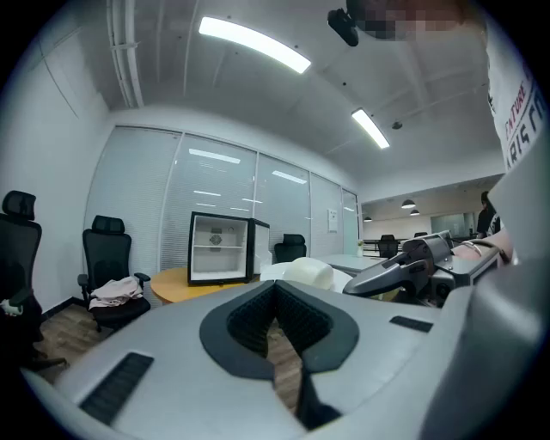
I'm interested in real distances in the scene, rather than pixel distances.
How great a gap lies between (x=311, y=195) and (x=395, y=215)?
322.3 centimetres

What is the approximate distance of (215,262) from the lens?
3.069 ft

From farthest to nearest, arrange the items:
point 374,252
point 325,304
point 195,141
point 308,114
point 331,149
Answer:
point 374,252 → point 331,149 → point 308,114 → point 195,141 → point 325,304

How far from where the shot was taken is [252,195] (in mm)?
1679

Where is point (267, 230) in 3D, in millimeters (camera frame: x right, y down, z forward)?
(-69, 116, 1210)

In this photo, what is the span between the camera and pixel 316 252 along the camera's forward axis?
2171mm

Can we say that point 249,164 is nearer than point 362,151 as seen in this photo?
Yes

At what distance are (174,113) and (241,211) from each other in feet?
5.543

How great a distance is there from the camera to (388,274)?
11.5 centimetres

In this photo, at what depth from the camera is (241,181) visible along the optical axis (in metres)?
1.624

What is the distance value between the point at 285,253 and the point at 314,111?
2759 millimetres

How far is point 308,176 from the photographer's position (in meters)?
2.321

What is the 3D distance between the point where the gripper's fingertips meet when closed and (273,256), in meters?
1.687

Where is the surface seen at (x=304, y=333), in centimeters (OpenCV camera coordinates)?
(2.0, 7.7, 6.8)

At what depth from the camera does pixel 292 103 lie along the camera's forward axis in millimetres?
2040

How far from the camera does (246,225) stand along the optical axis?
3.062ft

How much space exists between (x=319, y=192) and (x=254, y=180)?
1326mm

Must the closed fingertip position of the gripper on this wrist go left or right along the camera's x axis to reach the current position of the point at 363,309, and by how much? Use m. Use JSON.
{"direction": "right", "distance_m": 0.041}

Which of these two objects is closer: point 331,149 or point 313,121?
point 313,121

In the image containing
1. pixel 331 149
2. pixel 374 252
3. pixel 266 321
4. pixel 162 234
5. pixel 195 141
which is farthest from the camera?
pixel 374 252

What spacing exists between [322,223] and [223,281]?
203.7 centimetres

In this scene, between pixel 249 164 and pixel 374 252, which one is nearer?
pixel 249 164

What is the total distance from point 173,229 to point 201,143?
1.120 meters

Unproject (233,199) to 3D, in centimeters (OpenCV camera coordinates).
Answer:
(-51.2, -22.8, 153.8)

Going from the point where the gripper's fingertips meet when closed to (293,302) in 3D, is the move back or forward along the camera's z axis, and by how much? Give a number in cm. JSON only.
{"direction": "back", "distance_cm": 2.9}

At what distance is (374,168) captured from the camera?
10.180 ft

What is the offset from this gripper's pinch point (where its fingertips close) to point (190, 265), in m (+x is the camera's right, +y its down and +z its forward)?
(-0.521, 0.236, 0.569)
